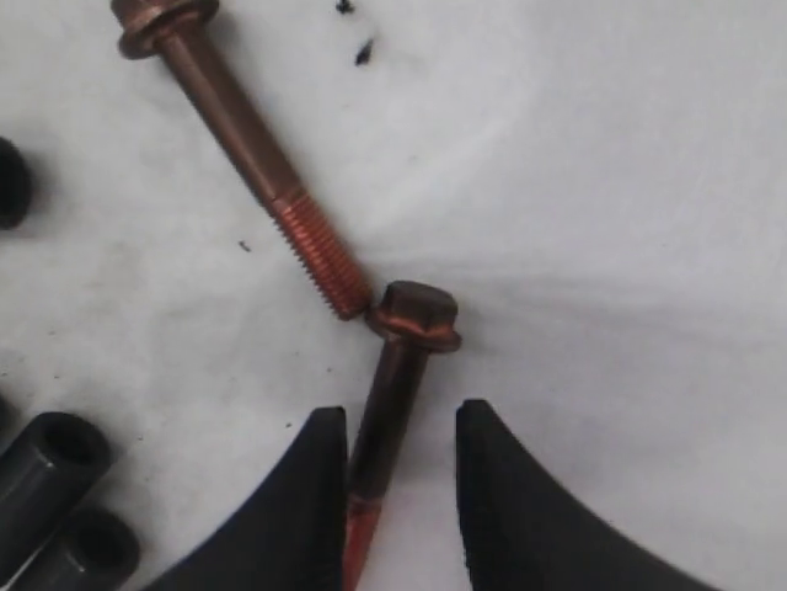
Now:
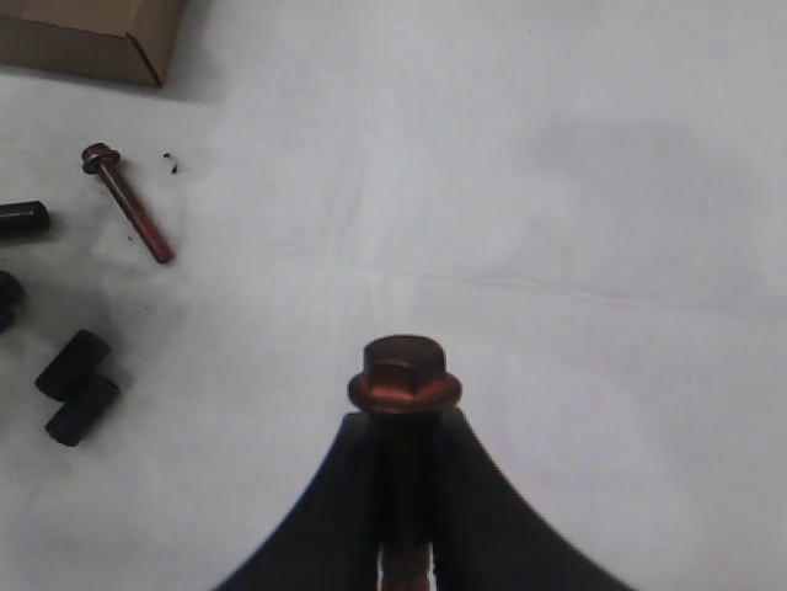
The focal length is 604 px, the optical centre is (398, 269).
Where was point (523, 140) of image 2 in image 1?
out of view
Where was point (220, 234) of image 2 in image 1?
[481, 251]
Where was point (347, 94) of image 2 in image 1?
out of view
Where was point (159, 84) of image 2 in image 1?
out of view
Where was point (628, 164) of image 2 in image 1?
out of view
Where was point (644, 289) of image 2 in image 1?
out of view
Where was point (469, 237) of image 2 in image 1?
out of view
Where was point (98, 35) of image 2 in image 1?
out of view
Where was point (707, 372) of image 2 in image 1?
out of view
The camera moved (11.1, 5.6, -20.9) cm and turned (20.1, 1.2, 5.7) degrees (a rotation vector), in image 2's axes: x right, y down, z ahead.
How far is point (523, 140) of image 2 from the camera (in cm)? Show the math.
In image 1: out of view, so can't triangulate
Depth ≈ 34.5 cm
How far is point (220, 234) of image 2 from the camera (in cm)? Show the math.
In image 1: (481, 251)
Lens distortion: small
Without the rotation = (481, 251) rotated by (-20.1, -1.2, -5.7) degrees = (481, 461)
Parallax in x = 481 − 220 = 261 px
Pixels from centre = 481 − 398 = 83 px
Depth = (focal length × move right − pixels from centre × move ahead) ÷ parallax = (604 × 11.1 − 83 × (-20.9)) ÷ 261 = (6704.4 − (-1734.7)) ÷ 261 = 8439.1 ÷ 261 = 32.3 cm
